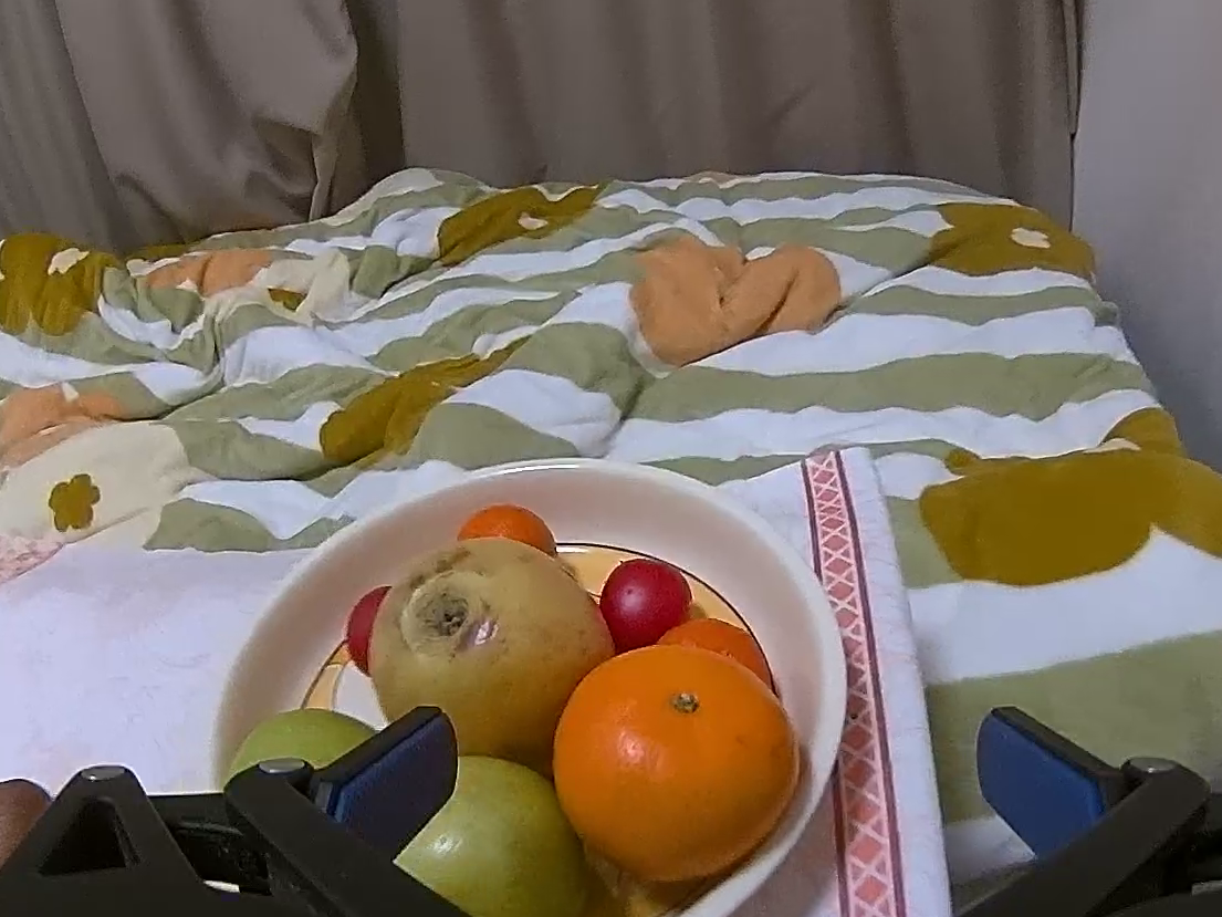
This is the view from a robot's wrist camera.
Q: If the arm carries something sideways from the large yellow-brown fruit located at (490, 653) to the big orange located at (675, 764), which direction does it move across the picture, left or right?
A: right
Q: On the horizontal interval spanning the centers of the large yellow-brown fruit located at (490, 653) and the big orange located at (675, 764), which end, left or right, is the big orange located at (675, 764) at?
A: right
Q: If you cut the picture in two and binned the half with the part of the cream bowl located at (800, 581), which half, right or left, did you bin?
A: right
